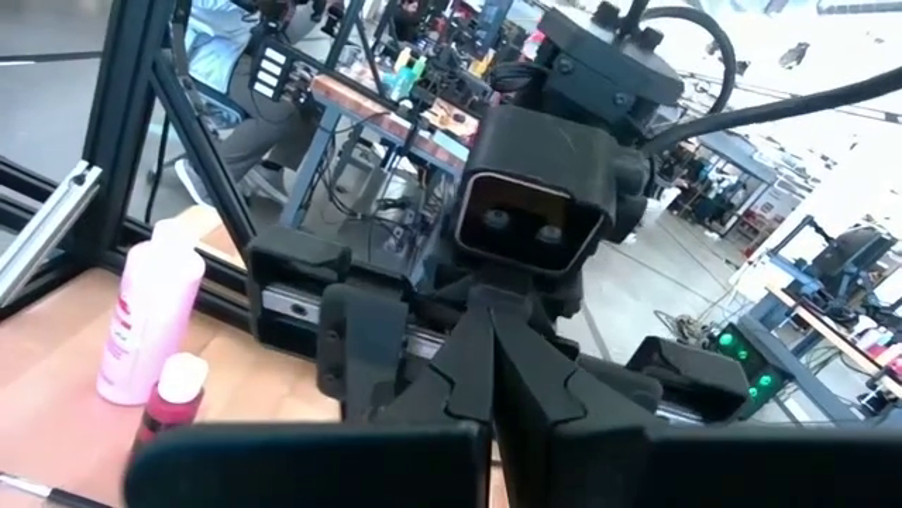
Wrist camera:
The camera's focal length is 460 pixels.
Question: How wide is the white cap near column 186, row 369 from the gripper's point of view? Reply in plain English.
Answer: Side to side, the width of the white cap near column 186, row 369 is about 2.6 cm.

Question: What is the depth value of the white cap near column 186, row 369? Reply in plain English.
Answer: Along the camera's viewing axis, the white cap near column 186, row 369 is 30.9 cm out.

